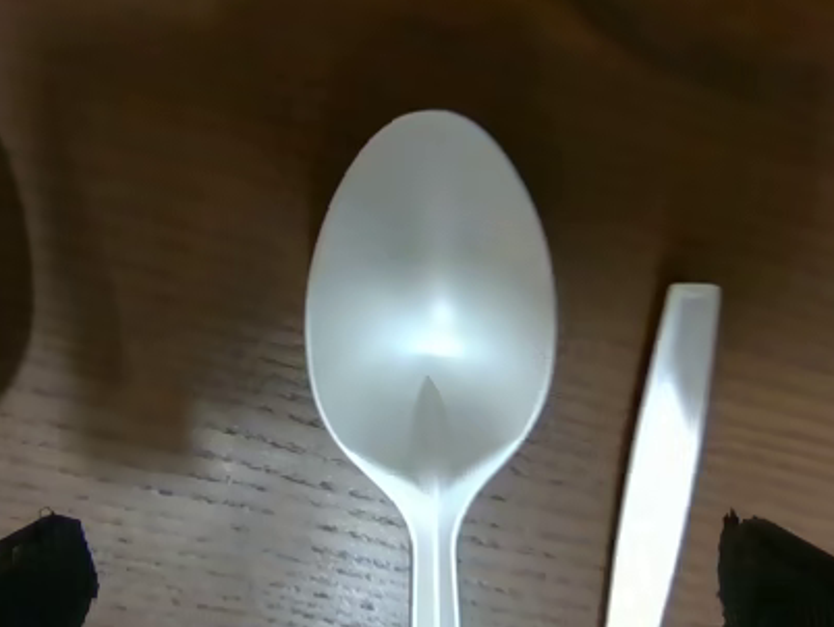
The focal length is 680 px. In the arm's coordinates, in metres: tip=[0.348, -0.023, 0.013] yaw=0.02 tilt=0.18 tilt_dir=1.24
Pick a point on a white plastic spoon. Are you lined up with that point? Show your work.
White plastic spoon: at (430, 318)
Going straight down, the gripper lands at: (385, 491)
Error right in the image ~ 0.007 m
Error up in the image ~ 0.030 m
Image right, in the arm's axes = (cos(yaw), sin(yaw)) = (cos(0.02), sin(0.02)) = (1.000, 0.020)
Image up, in the arm's axes = (-sin(yaw), cos(yaw)) = (-0.020, 1.000)
Move = error right * image right + error up * image up = 0.007 * (1.000, 0.020) + 0.030 * (-0.020, 1.000) = (0.006, 0.030) m
Target = tip + move = (0.348, -0.023) + (0.006, 0.030) = (0.354, 0.007) m
Distance to move = sqrt(0.006**2 + 0.030**2) = 0.031 m
Lined up (within 0.02 m)? 0.031 >= 0.02, so no
